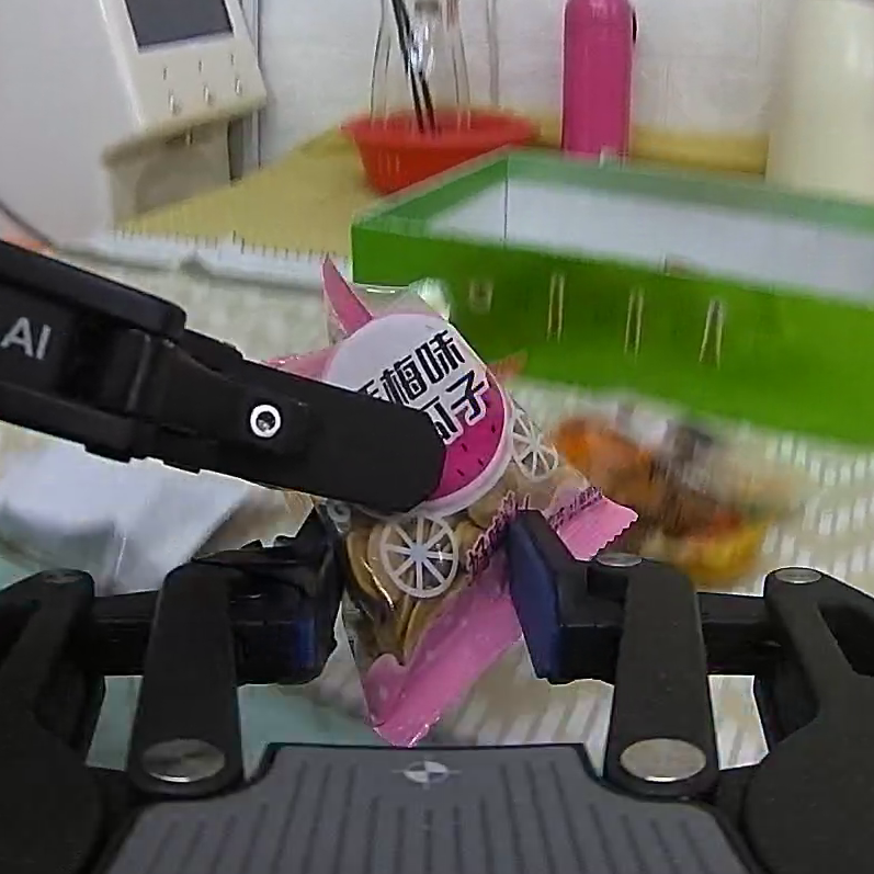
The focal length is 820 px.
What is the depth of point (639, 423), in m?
0.261
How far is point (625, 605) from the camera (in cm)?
8.4
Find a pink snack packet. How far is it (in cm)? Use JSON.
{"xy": [428, 597], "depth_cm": 13.0}
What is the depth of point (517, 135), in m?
0.696
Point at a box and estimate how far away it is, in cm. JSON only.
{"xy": [745, 299], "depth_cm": 32.4}
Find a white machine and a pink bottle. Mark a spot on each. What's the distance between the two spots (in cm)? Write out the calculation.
White machine: pixel (81, 67), depth ~ 74.0 cm
Pink bottle: pixel (599, 18), depth ~ 67.7 cm
Difference across the image ~ 49.6 cm
Depth difference = 74.0 - 67.7 = 6.3 cm
Total distance = sqrt(difference across the image**2 + depth difference**2) = sqrt(49.6**2 + 6.3**2) = 50.0 cm
